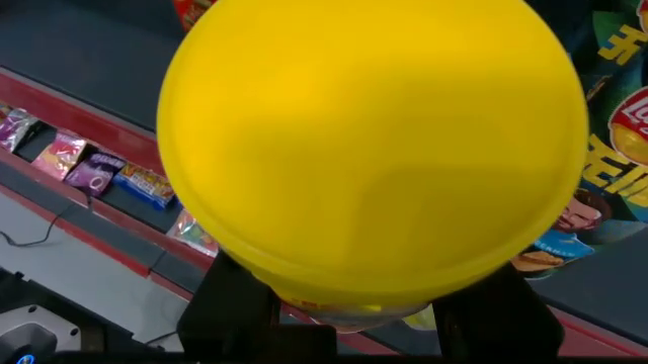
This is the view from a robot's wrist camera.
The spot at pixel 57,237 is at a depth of 1.219 m.
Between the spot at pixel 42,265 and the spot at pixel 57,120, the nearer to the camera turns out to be the spot at pixel 57,120.
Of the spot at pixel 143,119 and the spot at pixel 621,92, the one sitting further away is the spot at pixel 143,119.
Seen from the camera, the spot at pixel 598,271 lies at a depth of 0.257 m.
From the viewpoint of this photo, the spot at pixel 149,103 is 0.374 m away.
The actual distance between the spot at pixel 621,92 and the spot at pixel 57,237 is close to 1.545 m.
